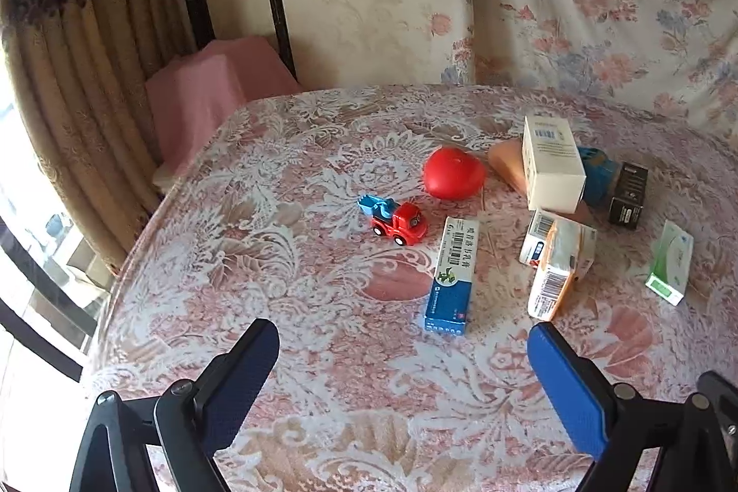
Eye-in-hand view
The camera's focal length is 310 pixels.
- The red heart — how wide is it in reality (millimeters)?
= 67
